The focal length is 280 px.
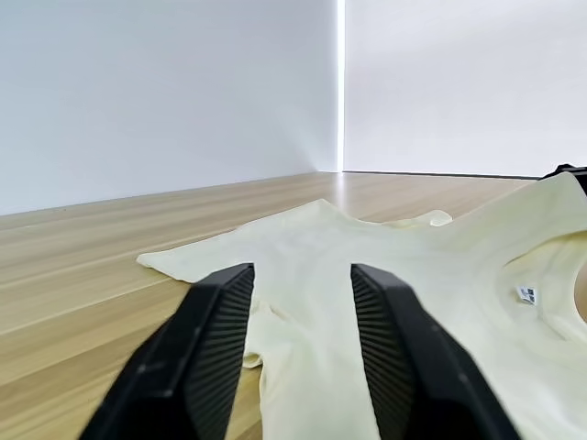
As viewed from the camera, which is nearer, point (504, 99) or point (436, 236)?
point (436, 236)

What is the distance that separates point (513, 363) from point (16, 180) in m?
0.719

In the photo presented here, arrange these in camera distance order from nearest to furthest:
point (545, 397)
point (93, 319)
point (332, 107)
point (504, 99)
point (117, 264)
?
point (545, 397) < point (93, 319) < point (117, 264) < point (504, 99) < point (332, 107)

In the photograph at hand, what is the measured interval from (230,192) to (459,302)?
57.2cm

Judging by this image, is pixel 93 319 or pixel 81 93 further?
pixel 81 93

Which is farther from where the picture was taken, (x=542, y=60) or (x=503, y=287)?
(x=542, y=60)

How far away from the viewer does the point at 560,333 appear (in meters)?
0.194

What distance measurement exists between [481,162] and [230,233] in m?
0.763

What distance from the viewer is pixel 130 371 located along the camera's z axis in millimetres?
55

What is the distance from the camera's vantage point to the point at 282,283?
10.81 inches

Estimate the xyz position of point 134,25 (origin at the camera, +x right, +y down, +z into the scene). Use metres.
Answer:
(-0.316, -0.410, 0.533)

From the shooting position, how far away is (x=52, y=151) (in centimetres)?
50.0

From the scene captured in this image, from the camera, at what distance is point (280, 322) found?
0.217 meters

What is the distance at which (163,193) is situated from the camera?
66.7 cm

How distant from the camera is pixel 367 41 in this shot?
0.914 metres

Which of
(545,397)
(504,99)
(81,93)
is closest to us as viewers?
(545,397)

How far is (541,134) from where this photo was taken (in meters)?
0.690

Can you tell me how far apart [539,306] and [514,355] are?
0.061m

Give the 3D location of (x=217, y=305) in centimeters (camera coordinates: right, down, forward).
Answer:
(-2.0, 1.7, 6.9)

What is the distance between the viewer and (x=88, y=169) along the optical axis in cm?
54.7

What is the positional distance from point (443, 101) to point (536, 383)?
0.864 m

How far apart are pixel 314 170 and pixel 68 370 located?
2.922ft

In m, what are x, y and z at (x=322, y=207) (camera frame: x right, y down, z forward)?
(0.044, -0.053, 0.496)
